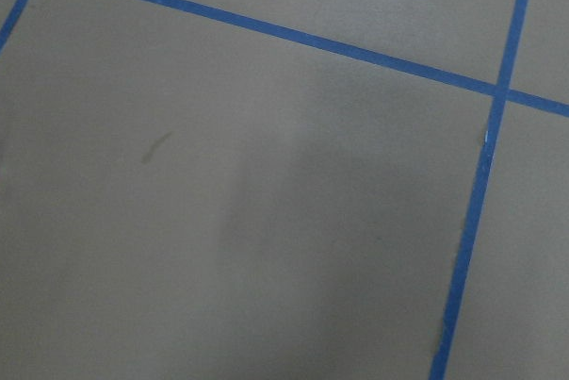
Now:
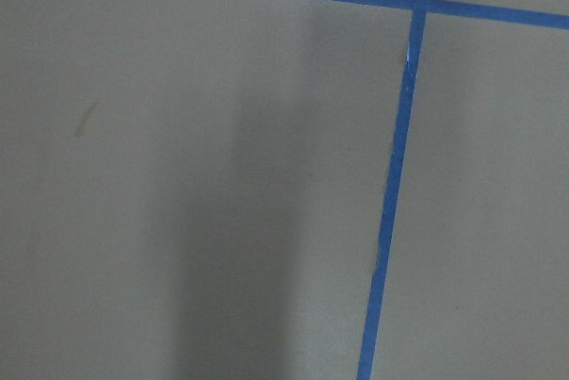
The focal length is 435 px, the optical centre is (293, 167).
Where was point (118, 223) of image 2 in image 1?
[169, 259]
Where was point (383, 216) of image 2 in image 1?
[450, 294]
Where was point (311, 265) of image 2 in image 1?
[368, 336]
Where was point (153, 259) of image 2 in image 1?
[198, 304]
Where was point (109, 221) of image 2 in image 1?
[160, 255]
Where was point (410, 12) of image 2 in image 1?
[490, 98]
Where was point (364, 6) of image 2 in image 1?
[447, 85]
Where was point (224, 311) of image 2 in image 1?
[267, 375]
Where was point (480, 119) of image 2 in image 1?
[554, 208]
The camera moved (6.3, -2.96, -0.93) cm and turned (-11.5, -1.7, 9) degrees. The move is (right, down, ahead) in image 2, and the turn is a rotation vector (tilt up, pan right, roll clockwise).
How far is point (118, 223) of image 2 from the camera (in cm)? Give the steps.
In image 1: (169, 259)
Lens distortion: small
Without the rotation = (169, 259) rotated by (11.5, 1.7, -9) degrees = (194, 187)
Shift in x = 194 − 118 = 76 px
Pixels from centre = 194 − 293 = -99 px
Depth = (focal length × move right − pixels from centre × move ahead) / shift = (435 × 6.3 − (-99) × (-0.93)) / 76 = (2740.5 − 92.07) / 76 = 2648.43 / 76 = 34.8 cm
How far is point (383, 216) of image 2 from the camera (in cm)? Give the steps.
In image 1: (450, 294)
Lens distortion: small
Without the rotation = (450, 294) rotated by (11.5, 1.7, -9) degrees = (470, 178)
Shift in x = 470 − 383 = 87 px
Pixels from centre = 470 − 293 = 177 px
Depth = (focal length × move right − pixels from centre × move ahead) / shift = (435 × 6.3 − 177 × (-0.93)) / 87 = (2740.5 − (-164.61)) / 87 = 2905.11 / 87 = 33.4 cm
